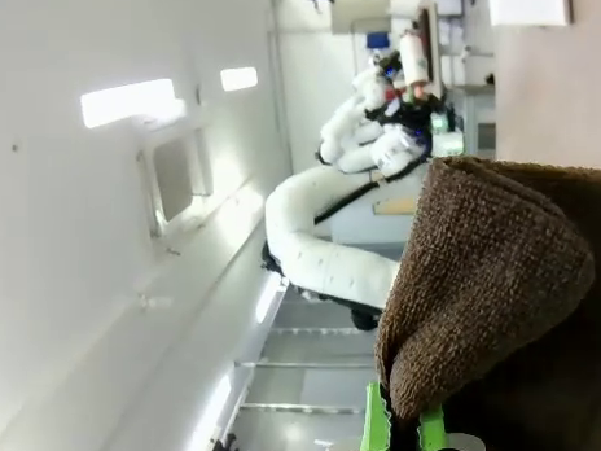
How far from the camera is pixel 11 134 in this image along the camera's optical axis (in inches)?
67.24

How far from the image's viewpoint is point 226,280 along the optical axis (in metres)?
4.000

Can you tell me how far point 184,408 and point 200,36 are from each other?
2.914 metres

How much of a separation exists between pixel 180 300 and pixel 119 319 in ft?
2.427

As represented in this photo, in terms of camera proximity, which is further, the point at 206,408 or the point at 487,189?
the point at 206,408

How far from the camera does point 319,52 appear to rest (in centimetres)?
597.6

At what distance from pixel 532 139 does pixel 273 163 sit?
198.01 inches

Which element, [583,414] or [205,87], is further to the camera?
[205,87]

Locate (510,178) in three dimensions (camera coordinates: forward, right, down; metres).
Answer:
(0.109, 0.052, -0.013)

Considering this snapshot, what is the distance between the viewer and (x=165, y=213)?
2996 millimetres

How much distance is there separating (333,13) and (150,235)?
4.336m

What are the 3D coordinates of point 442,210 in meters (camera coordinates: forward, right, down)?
(0.113, 0.035, -0.004)

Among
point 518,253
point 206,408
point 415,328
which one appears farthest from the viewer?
point 206,408

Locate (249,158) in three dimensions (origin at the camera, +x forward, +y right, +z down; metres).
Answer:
(4.827, -0.526, -0.692)

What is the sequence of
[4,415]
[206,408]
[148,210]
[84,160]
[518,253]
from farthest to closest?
[206,408] → [148,210] → [84,160] → [4,415] → [518,253]

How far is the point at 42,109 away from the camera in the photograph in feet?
6.253

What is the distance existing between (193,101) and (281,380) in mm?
2569

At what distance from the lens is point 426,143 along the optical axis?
1150mm

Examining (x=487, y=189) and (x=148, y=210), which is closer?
(x=487, y=189)

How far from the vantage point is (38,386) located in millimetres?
1739

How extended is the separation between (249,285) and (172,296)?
63.08 inches

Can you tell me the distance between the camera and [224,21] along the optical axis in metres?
4.237

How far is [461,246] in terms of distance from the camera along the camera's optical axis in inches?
4.29
